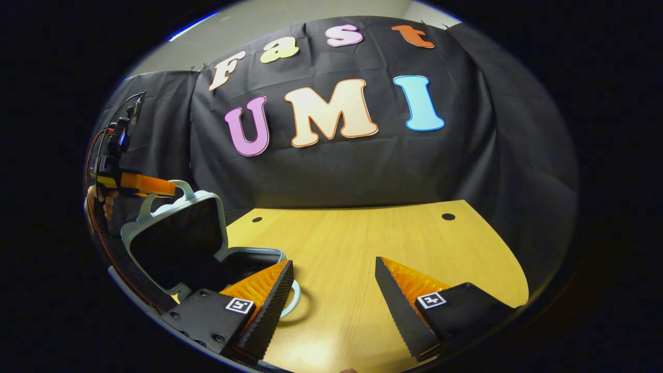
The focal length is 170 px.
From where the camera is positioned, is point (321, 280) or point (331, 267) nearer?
point (321, 280)

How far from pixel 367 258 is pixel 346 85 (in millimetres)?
747

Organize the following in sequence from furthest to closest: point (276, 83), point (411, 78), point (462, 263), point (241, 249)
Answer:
1. point (276, 83)
2. point (411, 78)
3. point (241, 249)
4. point (462, 263)

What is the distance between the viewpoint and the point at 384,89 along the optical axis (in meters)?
0.55

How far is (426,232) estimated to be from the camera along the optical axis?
47.8 cm

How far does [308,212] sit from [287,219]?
11.2 cm

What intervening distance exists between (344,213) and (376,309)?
1.614 feet

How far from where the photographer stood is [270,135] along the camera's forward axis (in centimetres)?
69.5

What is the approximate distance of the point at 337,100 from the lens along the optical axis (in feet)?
1.98

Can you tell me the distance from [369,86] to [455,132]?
1.433 ft

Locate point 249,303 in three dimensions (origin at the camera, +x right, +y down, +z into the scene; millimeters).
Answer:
(-48, 74, 66)

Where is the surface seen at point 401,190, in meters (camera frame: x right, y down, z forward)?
(0.299, -0.001, 0.674)

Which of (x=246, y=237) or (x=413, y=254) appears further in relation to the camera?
(x=246, y=237)

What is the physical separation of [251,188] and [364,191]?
0.59 m

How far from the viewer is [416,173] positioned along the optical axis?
2.077 ft

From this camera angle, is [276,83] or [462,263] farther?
[276,83]

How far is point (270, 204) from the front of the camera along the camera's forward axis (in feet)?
2.79

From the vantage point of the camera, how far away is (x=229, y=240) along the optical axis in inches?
24.70

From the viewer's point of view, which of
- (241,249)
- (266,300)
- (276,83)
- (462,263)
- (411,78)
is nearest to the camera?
(266,300)

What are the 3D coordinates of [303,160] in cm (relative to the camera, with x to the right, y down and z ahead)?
(-12.8, -15.5, 71.5)

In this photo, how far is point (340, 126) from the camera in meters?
0.64

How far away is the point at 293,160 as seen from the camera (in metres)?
0.72

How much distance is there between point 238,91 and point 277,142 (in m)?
0.47
